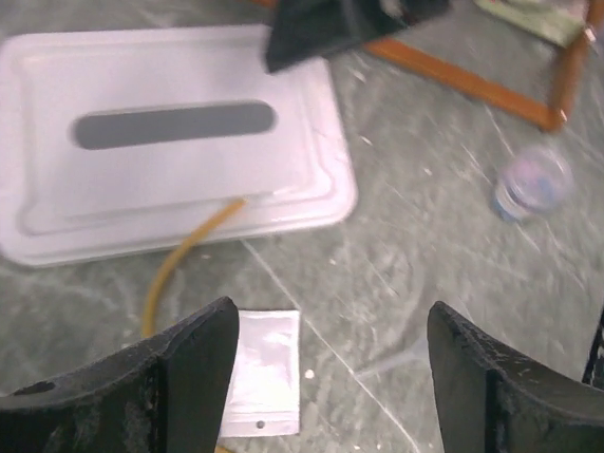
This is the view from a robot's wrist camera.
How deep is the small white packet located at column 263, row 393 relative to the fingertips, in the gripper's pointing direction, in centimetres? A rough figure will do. 6 cm along the approach axis.
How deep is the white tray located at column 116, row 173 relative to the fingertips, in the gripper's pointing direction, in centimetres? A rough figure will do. 21 cm along the approach axis.
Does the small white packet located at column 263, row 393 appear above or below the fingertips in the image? In the image, the small white packet located at column 263, row 393 is below the fingertips.
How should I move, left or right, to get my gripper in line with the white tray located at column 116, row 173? Left, no doubt.
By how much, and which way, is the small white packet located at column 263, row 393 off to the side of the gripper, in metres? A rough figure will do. 0.06 m to the left to line up with the small white packet located at column 263, row 393.
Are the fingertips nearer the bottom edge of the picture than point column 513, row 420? No.
